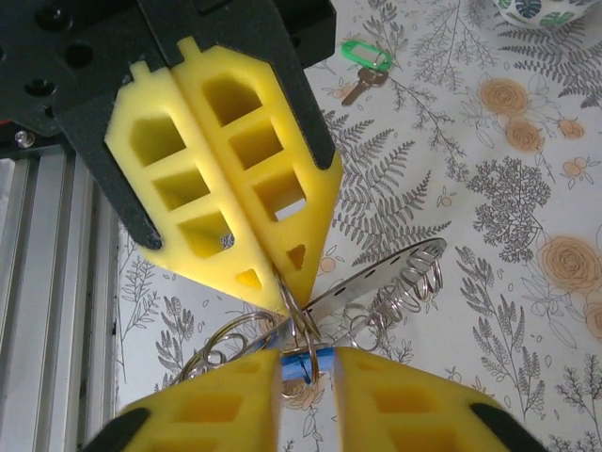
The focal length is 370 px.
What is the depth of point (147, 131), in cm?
8.2
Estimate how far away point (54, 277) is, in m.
0.257
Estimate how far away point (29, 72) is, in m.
0.083
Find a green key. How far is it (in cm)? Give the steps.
Pixel: (366, 53)
Edges: (342, 45), (390, 66)
Apparent size = √((390 - 342)² + (66 - 45)²) = 52 px
True size ≈ 4.9 cm
Depth = focal length · true size / apparent size = 370 · 4.9 / 52 = 34.9 cm
